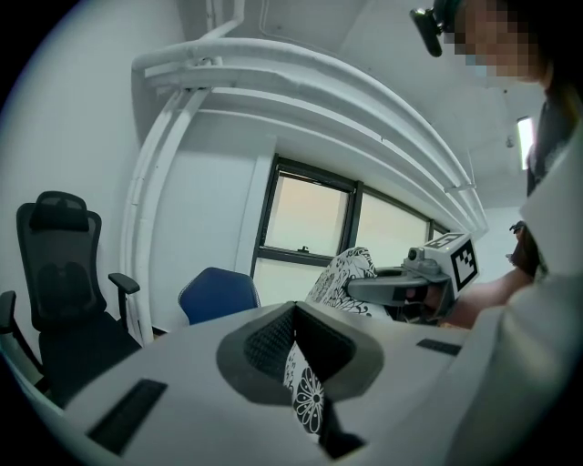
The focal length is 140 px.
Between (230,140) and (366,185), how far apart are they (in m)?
1.390

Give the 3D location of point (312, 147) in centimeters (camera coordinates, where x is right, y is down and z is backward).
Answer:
(16.8, -67.6, -97.3)

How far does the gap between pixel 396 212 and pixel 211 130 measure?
217.4cm

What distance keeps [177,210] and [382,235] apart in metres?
2.017

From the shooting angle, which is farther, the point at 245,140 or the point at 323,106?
the point at 245,140

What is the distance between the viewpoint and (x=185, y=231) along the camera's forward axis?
80.1 cm

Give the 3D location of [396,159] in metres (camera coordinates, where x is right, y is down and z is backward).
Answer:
(1.051, -0.740, -1.079)

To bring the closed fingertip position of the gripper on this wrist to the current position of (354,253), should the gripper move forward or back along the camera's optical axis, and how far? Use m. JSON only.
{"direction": "forward", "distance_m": 0.094}

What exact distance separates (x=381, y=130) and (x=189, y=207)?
1507 millimetres

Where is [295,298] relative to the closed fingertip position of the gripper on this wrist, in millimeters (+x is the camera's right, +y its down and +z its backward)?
(32, 600, -1180)

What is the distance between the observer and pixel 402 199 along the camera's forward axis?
1440 millimetres

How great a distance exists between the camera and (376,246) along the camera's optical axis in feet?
4.812

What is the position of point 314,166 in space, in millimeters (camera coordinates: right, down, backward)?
(225, -659, -1250)

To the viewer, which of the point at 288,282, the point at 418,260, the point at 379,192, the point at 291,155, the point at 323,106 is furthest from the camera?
the point at 379,192

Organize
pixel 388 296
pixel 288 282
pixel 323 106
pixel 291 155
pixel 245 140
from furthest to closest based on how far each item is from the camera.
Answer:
pixel 288 282 → pixel 291 155 → pixel 245 140 → pixel 323 106 → pixel 388 296

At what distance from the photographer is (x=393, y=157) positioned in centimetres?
106.0

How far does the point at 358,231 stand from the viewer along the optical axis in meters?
1.409

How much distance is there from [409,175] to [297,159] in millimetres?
1266

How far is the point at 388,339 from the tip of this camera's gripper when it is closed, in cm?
7.4

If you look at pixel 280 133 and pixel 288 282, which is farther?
pixel 288 282

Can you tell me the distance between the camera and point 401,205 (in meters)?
1.511

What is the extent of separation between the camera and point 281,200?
49.37 inches

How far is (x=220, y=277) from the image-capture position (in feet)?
2.257

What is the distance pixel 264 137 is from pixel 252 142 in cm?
9.5

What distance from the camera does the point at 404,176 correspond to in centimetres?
117.4

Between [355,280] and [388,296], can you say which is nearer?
[388,296]

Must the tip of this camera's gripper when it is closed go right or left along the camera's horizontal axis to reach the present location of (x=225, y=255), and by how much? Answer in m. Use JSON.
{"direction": "left", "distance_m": 0.450}
